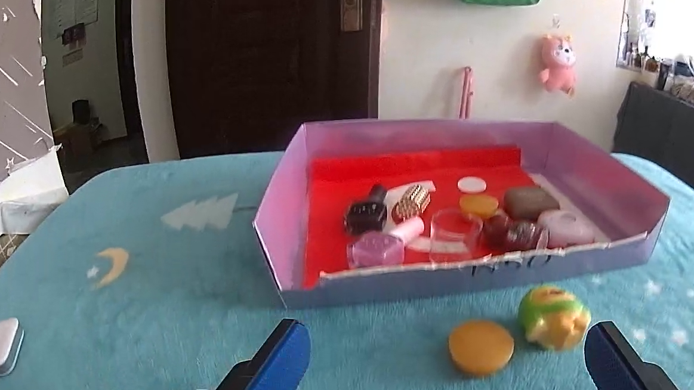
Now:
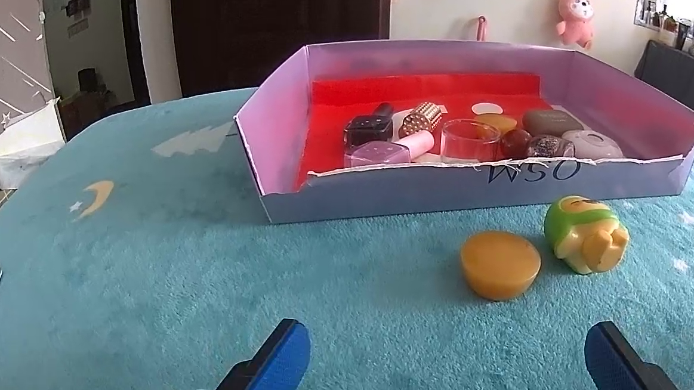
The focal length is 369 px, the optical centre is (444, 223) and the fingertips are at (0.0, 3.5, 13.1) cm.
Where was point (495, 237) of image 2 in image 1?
[477, 325]
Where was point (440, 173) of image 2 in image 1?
[430, 273]
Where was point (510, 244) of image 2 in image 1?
[489, 332]
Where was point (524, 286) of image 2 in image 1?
[500, 366]
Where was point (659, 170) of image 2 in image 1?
[625, 248]
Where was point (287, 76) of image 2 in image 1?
[289, 161]
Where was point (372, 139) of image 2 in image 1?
[369, 228]
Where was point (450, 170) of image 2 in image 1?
[438, 271]
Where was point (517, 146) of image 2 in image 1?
[497, 232]
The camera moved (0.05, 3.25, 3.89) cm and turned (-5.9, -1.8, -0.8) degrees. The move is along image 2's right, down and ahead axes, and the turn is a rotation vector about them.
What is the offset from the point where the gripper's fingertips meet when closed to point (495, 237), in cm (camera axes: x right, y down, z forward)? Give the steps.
In image 1: (477, 325)
Lens distortion: too large to triangulate
Estimated depth ≈ 18.0 cm
Right of the camera = (x - centre x) · depth / focal length = (495 - 444) · 18.0 / 369 = 2.5 cm
Down from the camera = (y - centre y) · depth / focal length = (237 - 223) · 18.0 / 369 = 0.7 cm
Offset = (right, down, depth) - fingertips = (2.5, 0.7, 18.0) - (0.0, 3.5, 13.1) = (2.5, -2.8, 4.9) cm
Between the fingers? no
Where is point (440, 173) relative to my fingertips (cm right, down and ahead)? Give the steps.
In image 1: (430, 273)
Lens distortion: small
Without the rotation = (430, 273) rotated by (5.9, 1.8, 0.8) degrees = (441, 235)
Shift in y = 235 - 173 = 62 px
Pixels from centre = 235 - 223 = 12 px
Depth = (focal length · move down - pixels from centre · move ahead) / shift = (369 · 3.25 - 12 · 3.89) / 62 = (1199.25 - 46.68) / 62 = 1152.57 / 62 = 18.6 cm
Right of the camera = (x - centre x) · depth / focal length = (440 - 444) · 18.6 / 369 = -0.2 cm
Down from the camera = (y - centre y) · depth / focal length = (173 - 223) · 18.6 / 369 = -2.5 cm
Offset = (right, down, depth) - fingertips = (-0.2, -2.5, 18.6) - (0.0, 3.5, 13.1) = (-0.2, -6.0, 5.5) cm
Between the fingers? no
